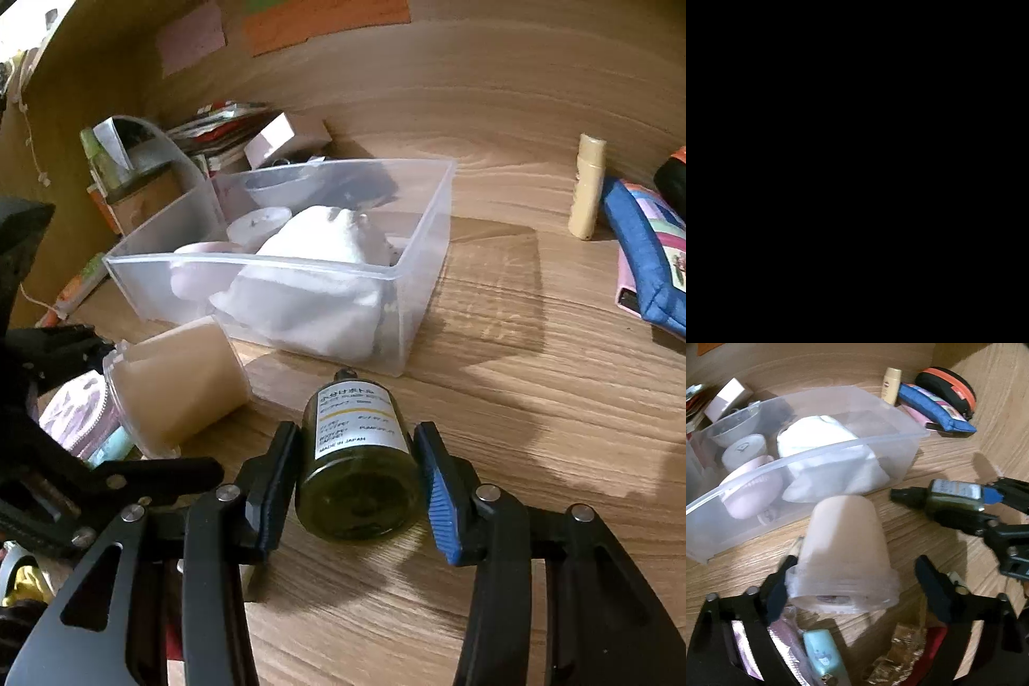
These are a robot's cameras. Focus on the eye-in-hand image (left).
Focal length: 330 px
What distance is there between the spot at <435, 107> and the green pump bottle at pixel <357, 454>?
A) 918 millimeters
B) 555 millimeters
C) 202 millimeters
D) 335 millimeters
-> D) 335 millimeters
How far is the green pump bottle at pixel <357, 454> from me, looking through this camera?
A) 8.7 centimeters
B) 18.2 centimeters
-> A) 8.7 centimeters
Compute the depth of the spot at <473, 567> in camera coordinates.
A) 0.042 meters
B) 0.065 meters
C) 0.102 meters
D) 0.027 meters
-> C) 0.102 meters
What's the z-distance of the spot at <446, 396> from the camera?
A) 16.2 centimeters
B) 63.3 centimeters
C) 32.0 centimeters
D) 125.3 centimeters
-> A) 16.2 centimeters
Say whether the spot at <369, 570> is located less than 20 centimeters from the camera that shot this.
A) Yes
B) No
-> A) Yes
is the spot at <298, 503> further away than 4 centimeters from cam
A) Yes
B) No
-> A) Yes
